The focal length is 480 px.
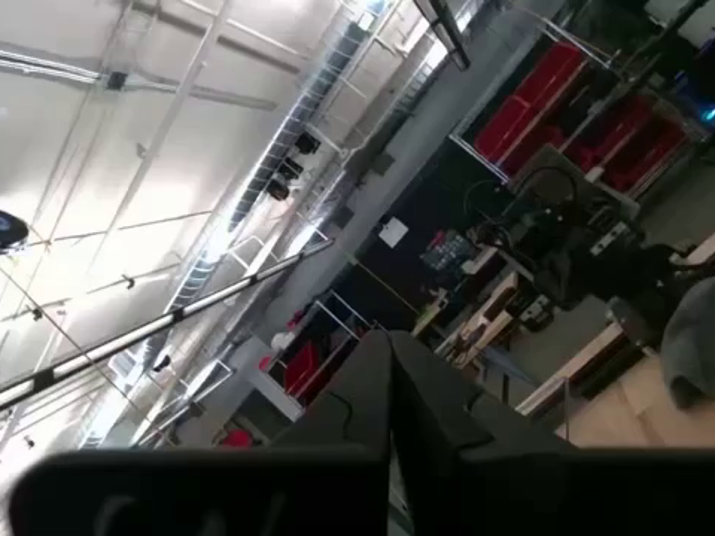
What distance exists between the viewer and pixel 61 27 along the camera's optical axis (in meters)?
2.21

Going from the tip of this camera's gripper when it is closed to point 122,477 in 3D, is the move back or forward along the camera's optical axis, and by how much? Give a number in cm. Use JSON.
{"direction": "back", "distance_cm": 7.5}

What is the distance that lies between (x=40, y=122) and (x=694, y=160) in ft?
14.34

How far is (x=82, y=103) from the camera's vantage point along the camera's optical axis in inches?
100.51

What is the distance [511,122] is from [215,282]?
3305 millimetres

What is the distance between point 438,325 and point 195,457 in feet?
14.62

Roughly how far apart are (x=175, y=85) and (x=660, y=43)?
136.71 inches

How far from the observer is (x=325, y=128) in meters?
4.78

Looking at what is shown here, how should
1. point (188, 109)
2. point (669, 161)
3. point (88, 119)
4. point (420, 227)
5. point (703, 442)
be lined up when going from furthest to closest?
point (420, 227) → point (669, 161) → point (188, 109) → point (88, 119) → point (703, 442)

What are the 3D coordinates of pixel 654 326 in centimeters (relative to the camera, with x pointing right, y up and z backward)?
(43.3, -8.6, -70.8)

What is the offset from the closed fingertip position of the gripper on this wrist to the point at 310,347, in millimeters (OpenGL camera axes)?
(-509, -825, -4991)

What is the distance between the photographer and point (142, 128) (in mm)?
3050

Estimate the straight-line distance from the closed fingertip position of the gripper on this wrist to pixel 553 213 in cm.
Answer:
62.0

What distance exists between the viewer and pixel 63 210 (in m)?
2.93

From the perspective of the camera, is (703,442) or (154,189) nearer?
(703,442)

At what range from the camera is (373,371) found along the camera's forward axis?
0.08 meters

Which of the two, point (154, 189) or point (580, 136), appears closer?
point (154, 189)

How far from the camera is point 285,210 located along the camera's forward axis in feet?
16.14

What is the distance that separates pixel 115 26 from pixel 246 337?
11.745ft

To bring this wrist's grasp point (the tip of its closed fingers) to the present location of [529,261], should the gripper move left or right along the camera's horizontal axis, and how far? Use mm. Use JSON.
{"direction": "right", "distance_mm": 217}

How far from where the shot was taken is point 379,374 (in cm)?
8.2

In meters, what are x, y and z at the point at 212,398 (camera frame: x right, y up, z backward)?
(-1.628, -1.459, -5.332)

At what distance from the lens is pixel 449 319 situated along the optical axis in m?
4.37

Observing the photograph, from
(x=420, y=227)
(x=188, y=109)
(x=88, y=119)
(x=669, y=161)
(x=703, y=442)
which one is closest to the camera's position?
(x=703, y=442)

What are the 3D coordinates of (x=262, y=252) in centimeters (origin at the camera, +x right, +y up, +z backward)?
(-100.2, 16.4, -507.6)

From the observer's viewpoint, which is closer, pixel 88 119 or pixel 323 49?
pixel 88 119

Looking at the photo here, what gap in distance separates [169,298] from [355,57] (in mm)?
2781
